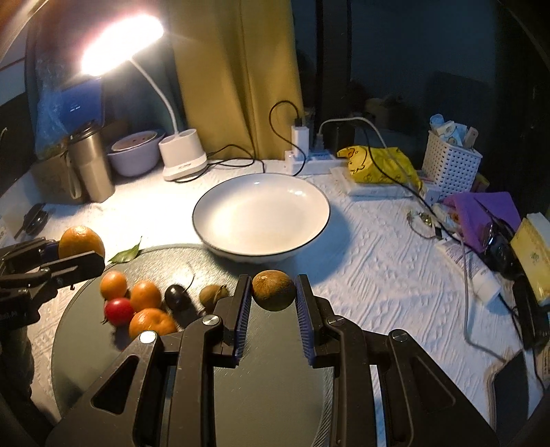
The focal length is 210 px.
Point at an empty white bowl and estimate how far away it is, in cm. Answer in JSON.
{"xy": [210, 206], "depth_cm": 29.4}
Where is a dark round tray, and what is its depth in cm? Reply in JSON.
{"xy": [268, 371], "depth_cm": 14.1}
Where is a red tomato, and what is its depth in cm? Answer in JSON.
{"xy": [119, 311], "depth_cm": 15.1}
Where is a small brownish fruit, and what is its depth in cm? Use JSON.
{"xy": [274, 290], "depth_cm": 10.7}
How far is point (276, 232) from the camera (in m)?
0.266
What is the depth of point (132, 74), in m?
0.347
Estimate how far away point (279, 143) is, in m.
0.430
